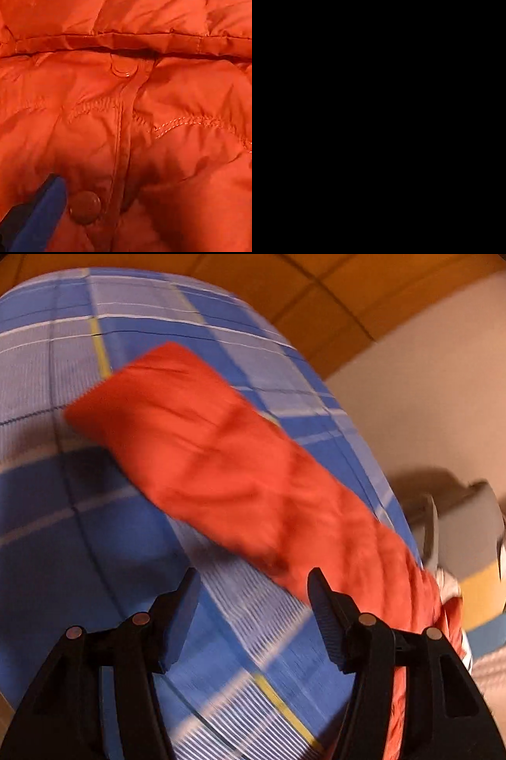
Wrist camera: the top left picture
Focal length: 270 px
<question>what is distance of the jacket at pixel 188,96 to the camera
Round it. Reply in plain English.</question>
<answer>In camera coordinates, the jacket at pixel 188,96 has a depth of 0.13 m.</answer>
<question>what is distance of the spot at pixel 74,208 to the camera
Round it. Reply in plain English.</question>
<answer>In camera coordinates, the spot at pixel 74,208 has a depth of 0.13 m.</answer>
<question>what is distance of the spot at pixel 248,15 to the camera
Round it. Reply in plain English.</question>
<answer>In camera coordinates, the spot at pixel 248,15 has a depth of 0.14 m.</answer>
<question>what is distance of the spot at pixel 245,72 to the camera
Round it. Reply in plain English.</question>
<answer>In camera coordinates, the spot at pixel 245,72 has a depth of 0.14 m.</answer>
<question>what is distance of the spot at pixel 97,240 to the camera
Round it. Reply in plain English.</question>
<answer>In camera coordinates, the spot at pixel 97,240 has a depth of 0.12 m.</answer>
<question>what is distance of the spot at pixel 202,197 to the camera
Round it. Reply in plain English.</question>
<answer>In camera coordinates, the spot at pixel 202,197 has a depth of 0.10 m.</answer>
